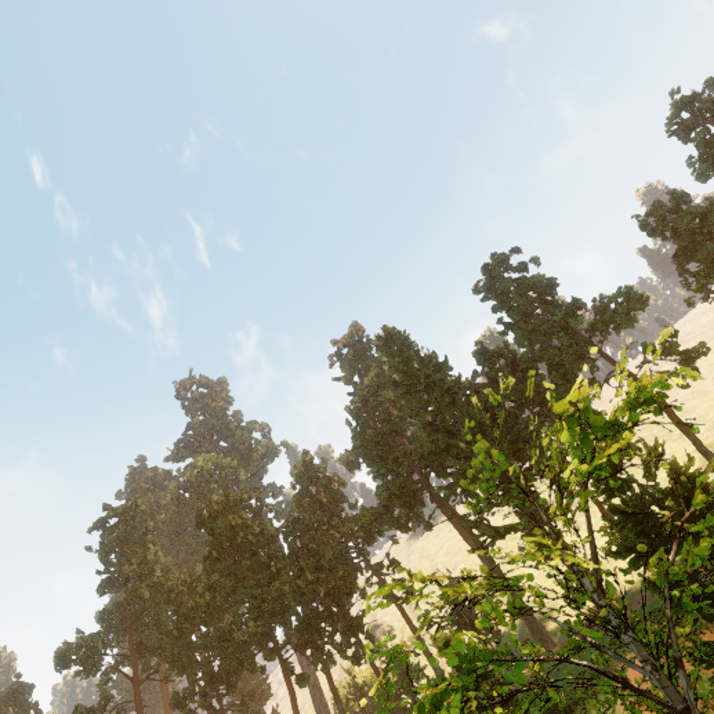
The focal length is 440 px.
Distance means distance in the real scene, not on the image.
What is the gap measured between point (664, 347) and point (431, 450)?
20.9m

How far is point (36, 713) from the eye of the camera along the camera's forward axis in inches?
1792

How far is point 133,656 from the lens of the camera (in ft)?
136

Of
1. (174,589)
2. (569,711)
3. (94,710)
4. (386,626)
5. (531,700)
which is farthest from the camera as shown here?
(386,626)

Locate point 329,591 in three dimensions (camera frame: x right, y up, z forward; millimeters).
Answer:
(-2548, -21251, 38586)

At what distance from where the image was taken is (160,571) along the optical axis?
46.4 metres

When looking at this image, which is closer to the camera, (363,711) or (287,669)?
(287,669)

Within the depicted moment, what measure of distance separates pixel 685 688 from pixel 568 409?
24.5 ft

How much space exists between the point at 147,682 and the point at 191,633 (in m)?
32.7

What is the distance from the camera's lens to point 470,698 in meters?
8.75

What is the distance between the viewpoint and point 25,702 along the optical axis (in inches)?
1805

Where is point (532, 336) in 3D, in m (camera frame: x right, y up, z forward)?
(15.50, 1.66, 40.98)

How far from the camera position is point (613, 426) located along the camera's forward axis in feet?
31.4

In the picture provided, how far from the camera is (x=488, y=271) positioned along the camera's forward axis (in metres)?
45.7

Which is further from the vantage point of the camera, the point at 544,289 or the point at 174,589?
the point at 174,589

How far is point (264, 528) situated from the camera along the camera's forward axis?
1708 inches

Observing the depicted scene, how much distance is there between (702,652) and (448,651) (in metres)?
9.17

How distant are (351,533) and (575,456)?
127ft

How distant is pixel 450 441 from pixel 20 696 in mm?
57814

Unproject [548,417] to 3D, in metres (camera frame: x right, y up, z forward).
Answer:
(16.97, -5.61, 40.66)

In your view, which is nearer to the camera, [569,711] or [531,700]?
[531,700]

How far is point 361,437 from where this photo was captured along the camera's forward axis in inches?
1829

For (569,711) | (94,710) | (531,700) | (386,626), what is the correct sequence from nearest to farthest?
1. (531,700)
2. (569,711)
3. (94,710)
4. (386,626)
